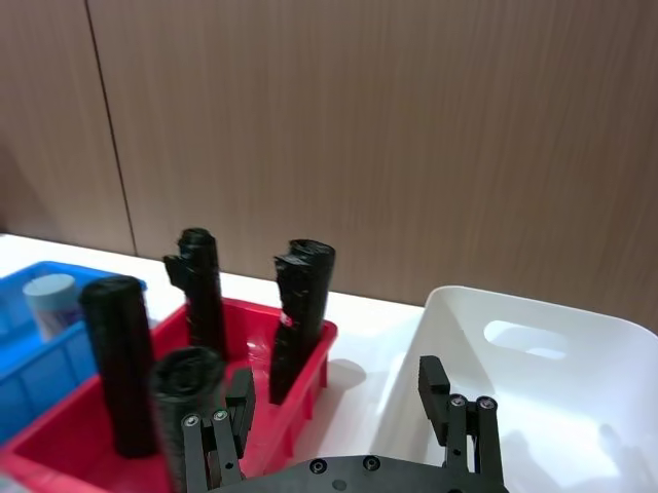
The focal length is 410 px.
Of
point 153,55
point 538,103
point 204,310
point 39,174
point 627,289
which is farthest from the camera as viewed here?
point 39,174

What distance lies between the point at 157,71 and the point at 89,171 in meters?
0.229

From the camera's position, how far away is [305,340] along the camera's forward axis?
0.389 meters

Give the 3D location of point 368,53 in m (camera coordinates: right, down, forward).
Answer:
(0.050, -0.233, 0.486)

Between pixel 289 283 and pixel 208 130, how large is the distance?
1.074 ft

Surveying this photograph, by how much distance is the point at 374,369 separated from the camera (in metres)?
0.471

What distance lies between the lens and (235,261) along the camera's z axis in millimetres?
667

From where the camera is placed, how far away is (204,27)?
0.533 m

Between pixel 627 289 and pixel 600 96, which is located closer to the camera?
pixel 600 96

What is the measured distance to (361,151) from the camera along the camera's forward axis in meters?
0.535

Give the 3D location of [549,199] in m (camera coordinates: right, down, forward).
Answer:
(0.270, -0.058, 0.488)

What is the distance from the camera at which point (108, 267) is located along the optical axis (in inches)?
27.19

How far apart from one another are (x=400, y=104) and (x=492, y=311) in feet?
0.884

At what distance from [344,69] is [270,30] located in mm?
108

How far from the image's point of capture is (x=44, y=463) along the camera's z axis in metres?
0.302

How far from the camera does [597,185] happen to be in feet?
1.530

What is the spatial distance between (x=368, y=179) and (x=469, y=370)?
0.270m

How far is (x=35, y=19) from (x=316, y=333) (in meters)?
0.630

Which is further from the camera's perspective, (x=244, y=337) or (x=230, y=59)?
(x=230, y=59)

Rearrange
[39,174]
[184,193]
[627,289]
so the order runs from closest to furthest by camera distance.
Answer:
[627,289] → [184,193] → [39,174]

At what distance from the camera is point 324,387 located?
17.29 inches

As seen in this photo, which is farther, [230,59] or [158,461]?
[230,59]

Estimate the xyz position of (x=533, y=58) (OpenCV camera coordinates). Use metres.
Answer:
(0.225, -0.207, 0.438)
